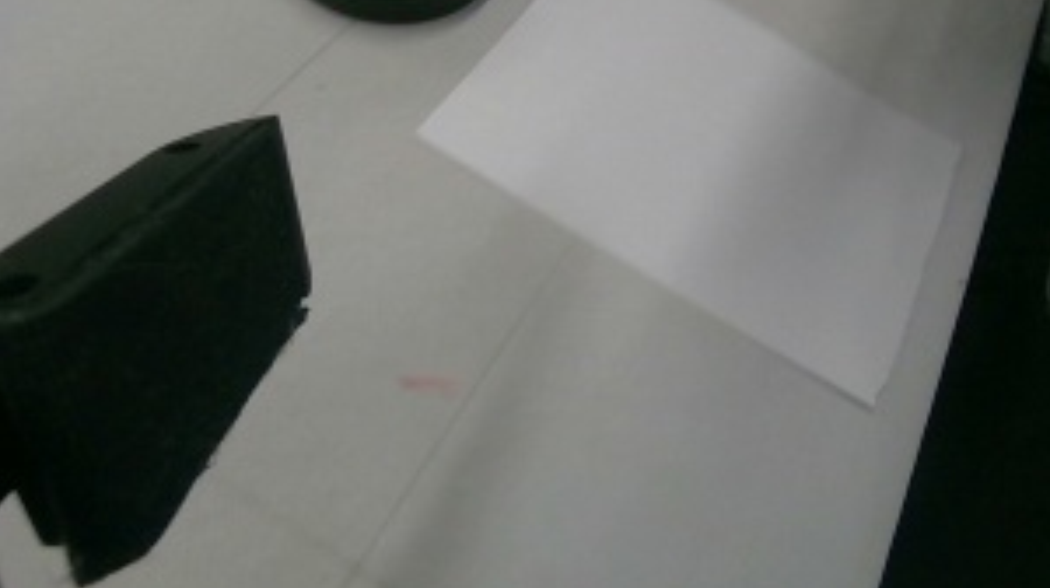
estimated depth of the paper at column 645, row 117 (inches) ... 9.2
length (the paper at column 645, row 117) (inches) ... 5.8
